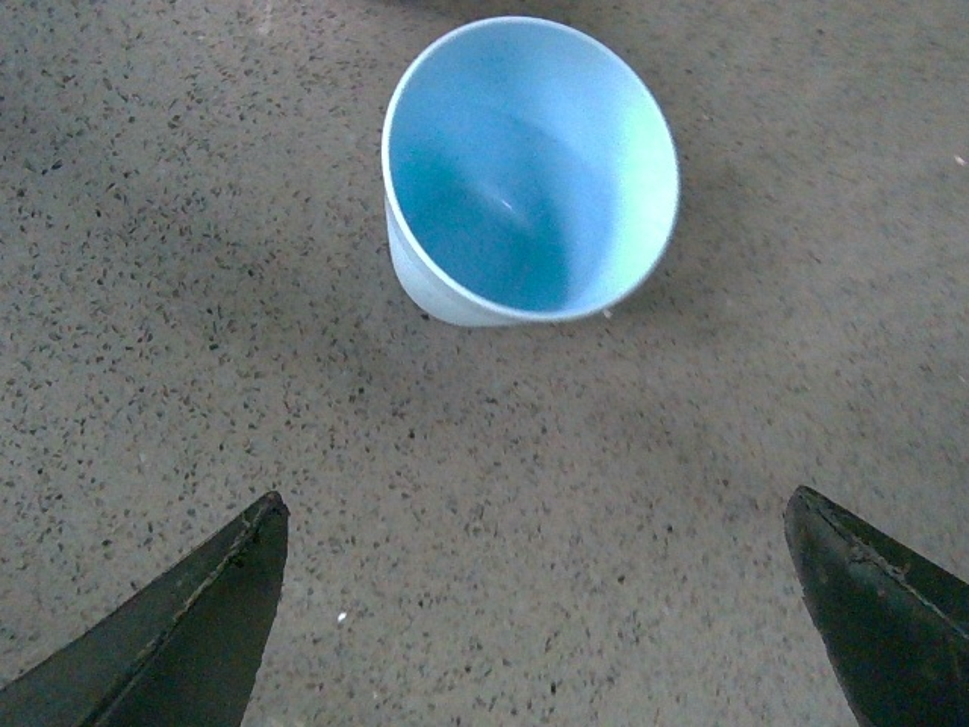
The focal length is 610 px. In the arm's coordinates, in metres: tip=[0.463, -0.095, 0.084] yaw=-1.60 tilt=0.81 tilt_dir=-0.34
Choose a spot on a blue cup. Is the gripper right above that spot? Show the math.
Blue cup: at (530, 155)
Where the gripper would land: (398, 509)
Gap right in the picture ≈ 0.029 m
Gap up in the picture ≈ 0.114 m
Picture right, in the arm's axes = (cos(yaw), sin(yaw)) = (cos(-1.60), sin(-1.60)) = (-0.029, -1.000)
Picture up, in the arm's axes = (-sin(yaw), cos(yaw)) = (1.000, -0.029)
Move = gap right × picture right + gap up × picture up = 0.029 × (-0.029, -1.000) + 0.114 × (1.000, -0.029) = (0.113, -0.032) m
Target = tip + move = (0.463, -0.095) + (0.113, -0.032) = (0.576, -0.127) m
Distance to move = √(0.113² + (-0.032)²) = 0.117 m
Lined up (within 0.02 m)? 0.117 ≥ 0.02, so no
